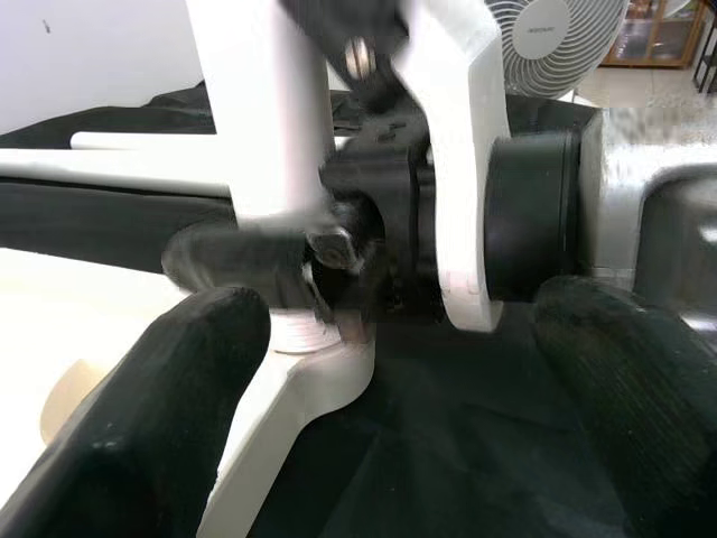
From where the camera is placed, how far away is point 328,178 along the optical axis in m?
0.130

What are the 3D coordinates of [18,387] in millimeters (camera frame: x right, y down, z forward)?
(-152, 53, 202)

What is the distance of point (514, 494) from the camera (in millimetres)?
172

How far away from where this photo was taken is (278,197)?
157mm

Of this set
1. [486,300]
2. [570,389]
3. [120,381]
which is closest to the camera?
[120,381]

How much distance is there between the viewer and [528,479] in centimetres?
17.7

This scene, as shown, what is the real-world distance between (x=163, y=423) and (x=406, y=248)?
0.076 m

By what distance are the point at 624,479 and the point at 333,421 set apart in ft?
0.495

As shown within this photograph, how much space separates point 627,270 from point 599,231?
0.011m

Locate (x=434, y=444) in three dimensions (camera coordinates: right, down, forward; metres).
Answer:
(0.031, 0.074, 0.192)

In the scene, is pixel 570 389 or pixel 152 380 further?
pixel 570 389

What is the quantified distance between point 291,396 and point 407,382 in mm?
61

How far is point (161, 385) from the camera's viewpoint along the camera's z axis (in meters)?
0.063

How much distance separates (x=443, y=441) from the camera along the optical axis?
0.193 meters

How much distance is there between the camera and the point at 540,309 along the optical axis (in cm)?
9.4

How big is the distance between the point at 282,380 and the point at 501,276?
102 millimetres

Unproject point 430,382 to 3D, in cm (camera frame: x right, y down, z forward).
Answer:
(3.3, 5.5, 21.9)

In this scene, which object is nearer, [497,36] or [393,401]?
[497,36]

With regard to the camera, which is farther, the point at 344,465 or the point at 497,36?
the point at 344,465

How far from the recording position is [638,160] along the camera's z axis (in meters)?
0.090

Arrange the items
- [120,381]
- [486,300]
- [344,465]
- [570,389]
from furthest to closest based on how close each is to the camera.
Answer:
[344,465]
[486,300]
[570,389]
[120,381]

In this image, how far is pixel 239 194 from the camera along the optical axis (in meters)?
0.164

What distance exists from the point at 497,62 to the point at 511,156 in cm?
2.3
